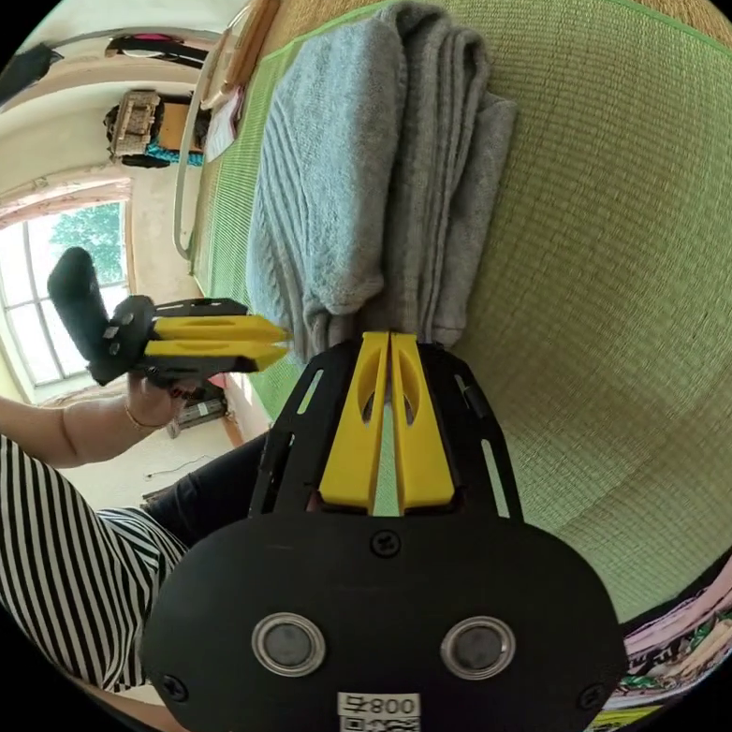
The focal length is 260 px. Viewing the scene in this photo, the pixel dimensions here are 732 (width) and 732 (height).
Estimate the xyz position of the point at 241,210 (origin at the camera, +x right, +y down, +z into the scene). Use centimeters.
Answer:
(-30.1, -35.4, 51.3)

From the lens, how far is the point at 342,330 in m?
0.204

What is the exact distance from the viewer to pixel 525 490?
0.199 meters

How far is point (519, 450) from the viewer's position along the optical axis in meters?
0.199

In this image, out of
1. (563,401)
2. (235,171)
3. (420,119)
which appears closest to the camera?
(420,119)

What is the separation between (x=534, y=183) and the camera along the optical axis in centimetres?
13.4

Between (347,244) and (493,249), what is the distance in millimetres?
112

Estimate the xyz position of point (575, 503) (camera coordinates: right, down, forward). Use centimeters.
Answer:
(17.3, 12.2, 16.3)

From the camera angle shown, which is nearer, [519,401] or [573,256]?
[573,256]

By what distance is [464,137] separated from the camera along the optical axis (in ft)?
0.432

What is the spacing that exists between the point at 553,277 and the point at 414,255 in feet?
0.334

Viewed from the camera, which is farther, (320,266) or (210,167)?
(210,167)

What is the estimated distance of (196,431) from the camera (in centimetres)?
359.4

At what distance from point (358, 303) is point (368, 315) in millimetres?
24

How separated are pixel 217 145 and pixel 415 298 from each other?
0.879 m

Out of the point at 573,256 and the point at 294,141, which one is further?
the point at 294,141

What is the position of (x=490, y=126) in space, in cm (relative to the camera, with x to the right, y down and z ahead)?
(8.7, -17.0, 12.5)

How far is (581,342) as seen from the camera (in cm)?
14.4

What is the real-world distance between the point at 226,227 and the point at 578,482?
0.839 m

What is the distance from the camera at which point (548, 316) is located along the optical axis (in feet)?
0.522

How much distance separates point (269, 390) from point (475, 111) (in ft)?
1.853

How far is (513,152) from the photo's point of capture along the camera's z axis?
0.135m

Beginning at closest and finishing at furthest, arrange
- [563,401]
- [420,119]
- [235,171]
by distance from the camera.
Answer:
1. [420,119]
2. [563,401]
3. [235,171]
